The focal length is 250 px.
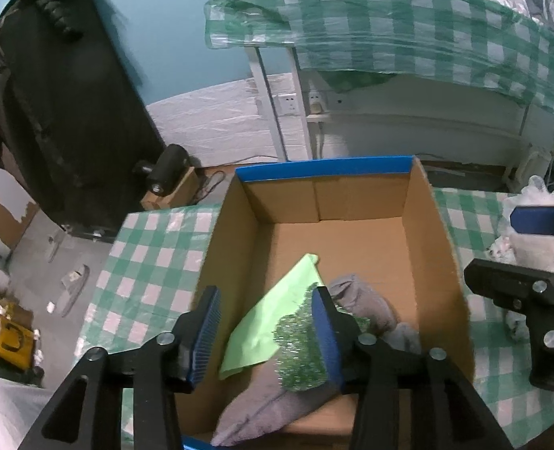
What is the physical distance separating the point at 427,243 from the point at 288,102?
71.5cm

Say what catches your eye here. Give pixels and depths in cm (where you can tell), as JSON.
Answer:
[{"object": "dark coat", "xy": [57, 109]}, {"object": "glittery green cloth", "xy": [299, 353], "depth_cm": 17.7}, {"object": "cardboard box", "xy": [442, 246], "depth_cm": 18.3}, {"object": "grey cloth", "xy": [270, 403]}, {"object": "light green cloth", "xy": [270, 319]}]

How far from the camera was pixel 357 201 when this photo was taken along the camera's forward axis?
310 mm

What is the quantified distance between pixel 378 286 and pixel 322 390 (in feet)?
0.50

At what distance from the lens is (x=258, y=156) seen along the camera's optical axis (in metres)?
1.00

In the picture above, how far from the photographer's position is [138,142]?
0.85 m

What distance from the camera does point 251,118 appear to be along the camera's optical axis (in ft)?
2.82

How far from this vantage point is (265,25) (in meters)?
0.29

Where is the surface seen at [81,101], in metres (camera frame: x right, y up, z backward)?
(-0.650, 0.421, -0.555)

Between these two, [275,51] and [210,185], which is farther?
[210,185]

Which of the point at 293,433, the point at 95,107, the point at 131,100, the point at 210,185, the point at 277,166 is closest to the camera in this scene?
the point at 293,433

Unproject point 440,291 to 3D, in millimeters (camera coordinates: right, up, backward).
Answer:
(148, -59, -180)

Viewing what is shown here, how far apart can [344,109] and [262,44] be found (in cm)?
51.9

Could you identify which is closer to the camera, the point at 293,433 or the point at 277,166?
the point at 293,433

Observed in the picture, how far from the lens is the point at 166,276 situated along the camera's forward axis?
13.66 inches

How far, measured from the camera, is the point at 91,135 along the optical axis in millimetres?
631

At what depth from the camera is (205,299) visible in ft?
0.32

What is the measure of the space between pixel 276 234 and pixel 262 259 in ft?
0.14
